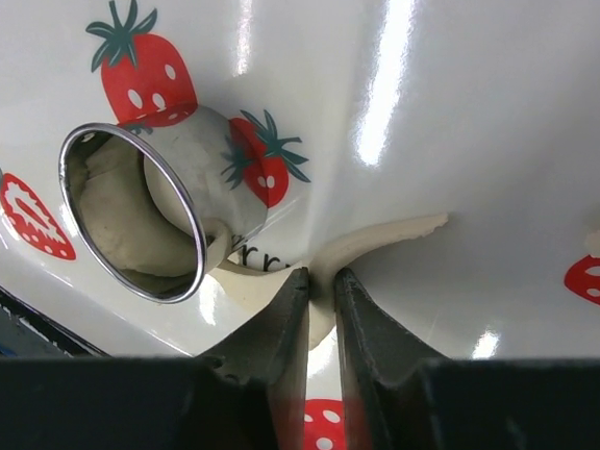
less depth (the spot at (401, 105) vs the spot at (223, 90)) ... The spot at (401, 105).
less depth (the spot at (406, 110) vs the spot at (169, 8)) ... The spot at (406, 110).
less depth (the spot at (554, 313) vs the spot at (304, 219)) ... The spot at (554, 313).
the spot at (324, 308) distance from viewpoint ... 0.159 m.
